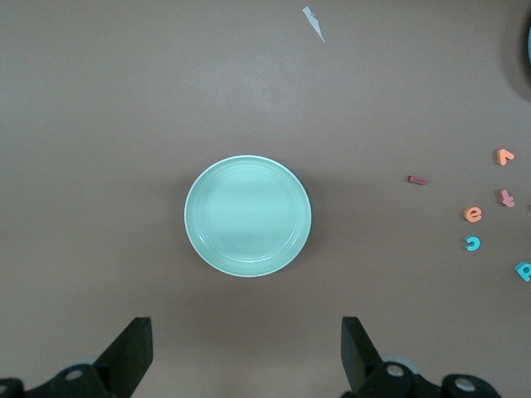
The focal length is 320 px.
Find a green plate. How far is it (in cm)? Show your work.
Pixel: (247, 211)
Edge pixels: (184, 215), (310, 215)
Apparent size = 310 - 184 = 126 px
Actual size: about 19.5 cm
Distance = focal length * actual size / apparent size = 320 * 19.5 / 126 = 49.5 cm
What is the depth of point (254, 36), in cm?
46.2
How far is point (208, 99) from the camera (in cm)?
48.2
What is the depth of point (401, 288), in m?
0.558
